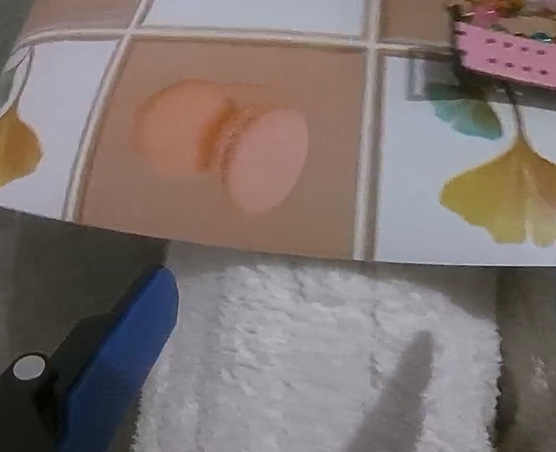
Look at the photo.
Compute the depth of the point at (195, 388) in camera coordinates. Reply in plain English.

The point at (195, 388) sits about 15.1 cm away.

Give an estimate of the distance between the point at (199, 59) and the point at (81, 376). Reply in plain English.

roughly 12.7 cm

Does the point at (102, 226) or the point at (81, 376) sit farther from the camera? Reply in plain English.

Looks like the point at (102, 226).

For this image, determine the depth of the point at (415, 196). Reply in plain English.

That's 14.3 cm.

Kindly provide the distance between the point at (288, 84) and the point at (30, 191). Reply in plain English.

10.2 cm or so.

the camera and the point at (199, 59) more than 20 cm apart? True or false?

False.

